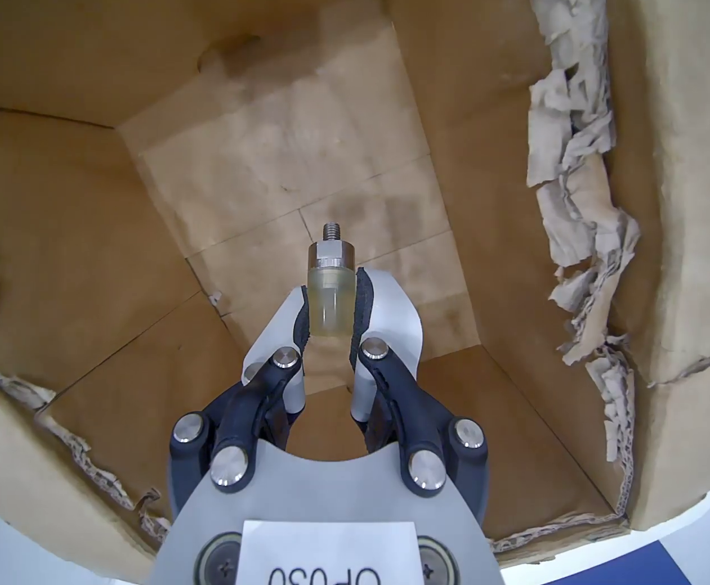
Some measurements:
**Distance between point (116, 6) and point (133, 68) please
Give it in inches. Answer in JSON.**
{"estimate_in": 2.0}

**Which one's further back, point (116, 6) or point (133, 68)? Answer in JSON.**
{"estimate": "point (133, 68)"}

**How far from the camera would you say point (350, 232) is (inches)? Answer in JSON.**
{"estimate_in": 8.6}

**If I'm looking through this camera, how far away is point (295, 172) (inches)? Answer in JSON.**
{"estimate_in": 7.9}

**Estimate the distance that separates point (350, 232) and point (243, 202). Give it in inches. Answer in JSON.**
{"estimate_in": 3.5}

